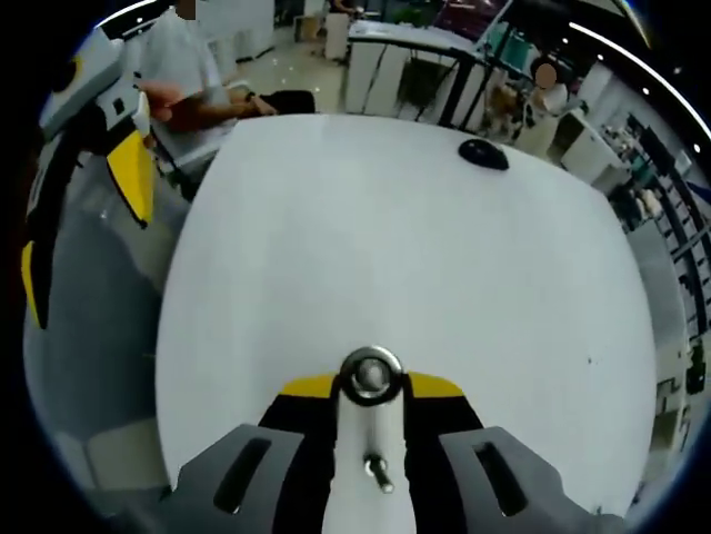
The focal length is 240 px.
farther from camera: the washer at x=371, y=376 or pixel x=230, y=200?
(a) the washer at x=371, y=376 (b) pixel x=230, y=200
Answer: b
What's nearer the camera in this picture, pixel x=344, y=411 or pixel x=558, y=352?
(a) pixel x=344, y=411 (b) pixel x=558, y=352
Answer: a
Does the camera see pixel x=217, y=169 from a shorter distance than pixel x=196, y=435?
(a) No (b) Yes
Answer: a
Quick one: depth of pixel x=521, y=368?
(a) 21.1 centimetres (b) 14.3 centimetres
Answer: a
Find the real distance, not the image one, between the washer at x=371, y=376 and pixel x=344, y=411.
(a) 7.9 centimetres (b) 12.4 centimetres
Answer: a
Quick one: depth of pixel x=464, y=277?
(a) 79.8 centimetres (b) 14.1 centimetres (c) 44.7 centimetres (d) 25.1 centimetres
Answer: d
